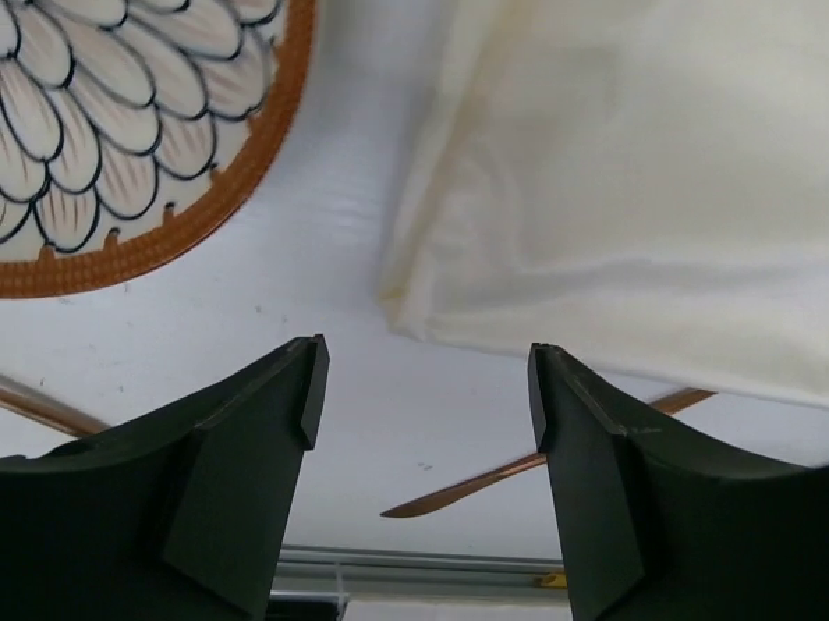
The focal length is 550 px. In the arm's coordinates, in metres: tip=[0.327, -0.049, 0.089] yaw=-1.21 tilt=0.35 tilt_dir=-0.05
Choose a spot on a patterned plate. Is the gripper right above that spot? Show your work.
Patterned plate: at (153, 67)
Going straight down, the gripper lands at: (402, 226)
Error right in the image ≈ -0.074 m
Error up in the image ≈ 0.063 m
Image right, in the arm's axes = (cos(yaw), sin(yaw)) = (cos(-1.21), sin(-1.21)) = (0.353, -0.936)
Image up, in the arm's axes = (-sin(yaw), cos(yaw)) = (0.936, 0.353)
Move = error right × image right + error up × image up = -0.074 × (0.353, -0.936) + 0.063 × (0.936, 0.353) = (0.033, 0.092) m
Target = tip + move = (0.327, -0.049) + (0.033, 0.092) = (0.360, 0.043) m
Distance to move = √(0.033² + 0.092²) = 0.098 m
Lined up (within 0.02 m)? 0.098 ≥ 0.02, so no
